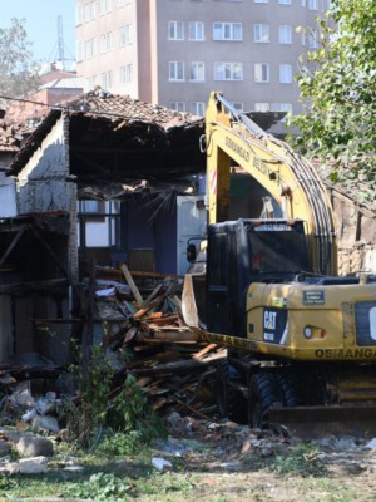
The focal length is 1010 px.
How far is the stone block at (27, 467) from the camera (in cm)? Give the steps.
Opposite edges: (8, 467), (47, 466)
Physical size: about 37.7 cm
Apparent size = sqrt((47 - 8)^2 + (467 - 466)^2) = 39 px
Distance from the camera = focal length * physical size / apparent size = 1010 * 37.7 / 39 = 976.3 cm
